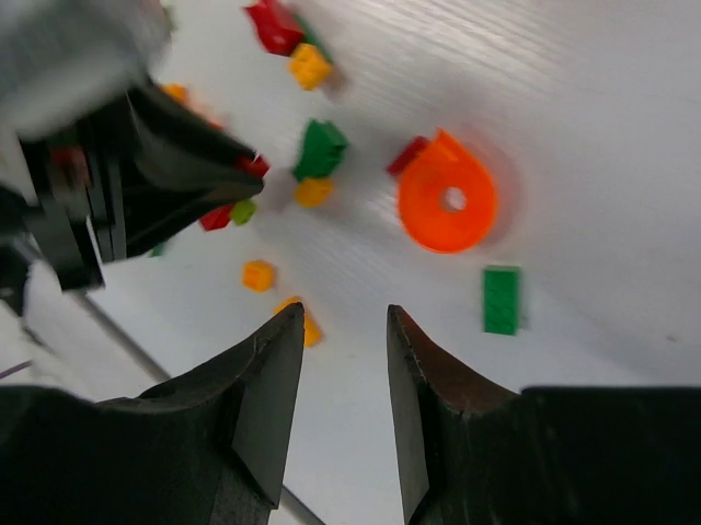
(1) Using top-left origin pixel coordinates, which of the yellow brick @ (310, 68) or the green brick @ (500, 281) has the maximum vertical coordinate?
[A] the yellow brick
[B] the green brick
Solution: [B] the green brick
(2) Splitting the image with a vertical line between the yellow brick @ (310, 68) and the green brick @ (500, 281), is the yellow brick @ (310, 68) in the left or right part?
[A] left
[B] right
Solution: [A] left
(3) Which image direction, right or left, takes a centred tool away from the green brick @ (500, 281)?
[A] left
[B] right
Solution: [A] left
